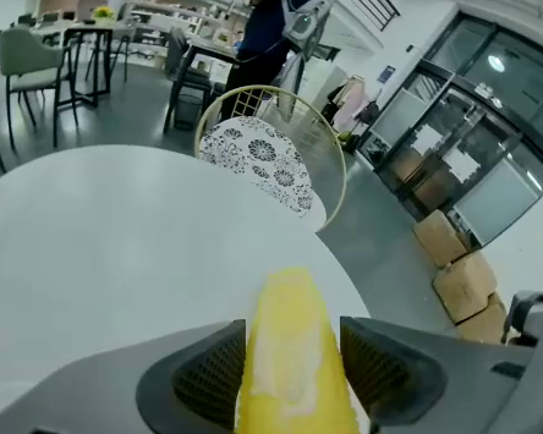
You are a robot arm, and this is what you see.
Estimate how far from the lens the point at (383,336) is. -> 0.2 feet
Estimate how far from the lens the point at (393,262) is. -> 5.8 feet
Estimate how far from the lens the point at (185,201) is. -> 0.7 feet
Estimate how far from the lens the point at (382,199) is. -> 9.1 feet
